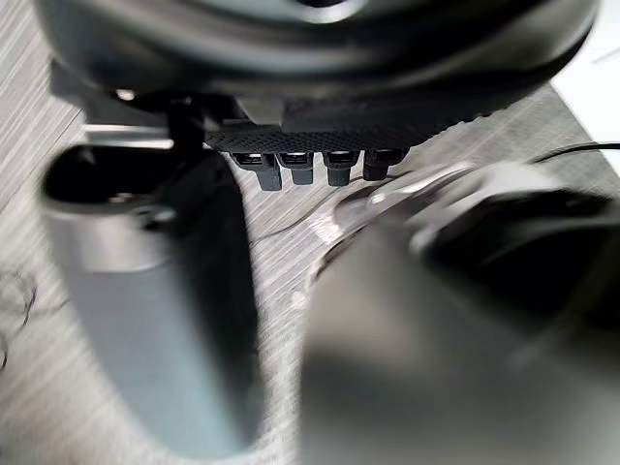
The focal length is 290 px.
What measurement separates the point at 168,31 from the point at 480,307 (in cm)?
10.6

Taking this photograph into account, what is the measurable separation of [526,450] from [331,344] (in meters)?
0.052

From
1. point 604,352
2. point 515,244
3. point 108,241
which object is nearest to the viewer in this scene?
point 108,241

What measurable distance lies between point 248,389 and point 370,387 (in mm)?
36

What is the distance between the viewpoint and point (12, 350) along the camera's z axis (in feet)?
2.356

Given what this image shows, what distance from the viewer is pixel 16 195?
0.654 m

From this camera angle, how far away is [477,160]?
1.761 ft

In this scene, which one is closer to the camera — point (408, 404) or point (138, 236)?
point (138, 236)

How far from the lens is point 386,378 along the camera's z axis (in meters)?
0.083

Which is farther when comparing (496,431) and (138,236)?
(496,431)

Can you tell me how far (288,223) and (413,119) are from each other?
53.4 centimetres

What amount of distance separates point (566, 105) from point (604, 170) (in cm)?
12.0

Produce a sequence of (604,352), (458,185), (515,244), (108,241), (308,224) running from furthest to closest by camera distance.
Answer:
1. (308,224)
2. (458,185)
3. (515,244)
4. (604,352)
5. (108,241)

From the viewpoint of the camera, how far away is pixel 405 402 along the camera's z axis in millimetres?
78

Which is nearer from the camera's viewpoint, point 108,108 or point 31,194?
point 108,108

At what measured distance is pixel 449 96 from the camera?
53 millimetres

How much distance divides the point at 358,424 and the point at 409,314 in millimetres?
41

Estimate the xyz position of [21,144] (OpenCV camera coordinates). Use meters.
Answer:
(-0.645, -0.203, 0.634)

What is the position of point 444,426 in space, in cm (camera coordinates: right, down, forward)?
(3.2, 4.8, 7.4)

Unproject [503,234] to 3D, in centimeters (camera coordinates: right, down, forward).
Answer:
(7.9, -0.1, 12.3)

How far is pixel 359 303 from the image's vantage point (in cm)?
10.8

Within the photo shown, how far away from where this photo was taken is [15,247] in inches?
26.57

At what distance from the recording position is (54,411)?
2.411 ft
